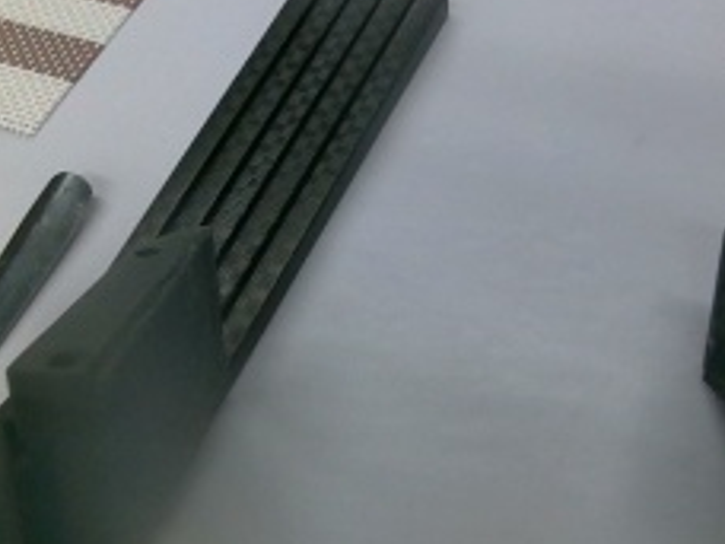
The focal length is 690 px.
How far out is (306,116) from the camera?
4.96 inches

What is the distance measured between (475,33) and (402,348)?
69 millimetres

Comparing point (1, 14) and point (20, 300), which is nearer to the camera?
point (20, 300)

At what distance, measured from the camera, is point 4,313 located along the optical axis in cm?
12.0

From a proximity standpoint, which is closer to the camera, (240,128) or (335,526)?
(335,526)

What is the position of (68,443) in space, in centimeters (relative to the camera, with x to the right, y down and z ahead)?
(-2.6, 1.5, 6.4)

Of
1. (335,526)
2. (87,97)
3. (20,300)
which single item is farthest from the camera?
(87,97)

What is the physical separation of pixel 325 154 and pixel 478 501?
63mm

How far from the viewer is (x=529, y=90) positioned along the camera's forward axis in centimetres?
12.9

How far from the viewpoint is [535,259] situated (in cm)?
11.3

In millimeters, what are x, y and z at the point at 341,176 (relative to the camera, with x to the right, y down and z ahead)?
(-3, -17, 121)

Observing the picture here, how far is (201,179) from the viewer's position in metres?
0.123

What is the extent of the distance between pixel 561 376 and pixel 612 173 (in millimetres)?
39

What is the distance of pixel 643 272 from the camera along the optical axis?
110 mm

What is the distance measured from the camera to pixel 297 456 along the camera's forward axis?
0.342 ft

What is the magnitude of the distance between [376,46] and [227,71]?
3.2 centimetres

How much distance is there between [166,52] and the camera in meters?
0.146

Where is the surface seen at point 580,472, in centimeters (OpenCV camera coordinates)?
(3.1, 2.8, 9.8)

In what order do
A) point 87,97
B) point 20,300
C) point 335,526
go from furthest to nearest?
point 87,97 → point 20,300 → point 335,526

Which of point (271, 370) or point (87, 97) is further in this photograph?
point (87, 97)

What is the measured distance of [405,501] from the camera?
0.099 meters

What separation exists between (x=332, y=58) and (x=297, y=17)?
0.047 ft

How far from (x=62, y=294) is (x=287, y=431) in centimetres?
4.8
